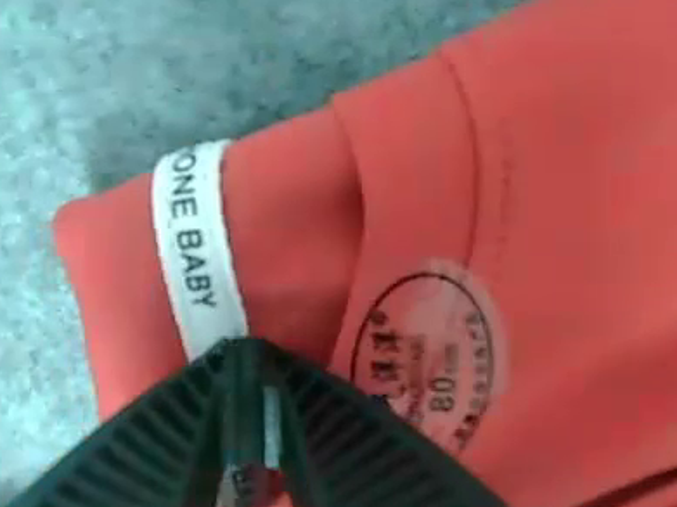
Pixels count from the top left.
Can you estimate how far the white label strip near (187, 244) is from the red shirt near (586, 244)? (Unit: centimeters)
Answer:
5.8 cm.
Find the real distance, not the image one, between pixel (333, 25) and pixel (58, 365). (Unit: centimeters)
Answer:
7.6 cm.
How far away does pixel (58, 365) sit from the point where this was shot? (Unit: centimeters)
Answer:
13.8 cm.
Between pixel (414, 331) and pixel (23, 7), how far is it? (Unit: centimeters)
Answer:
7.8 cm.
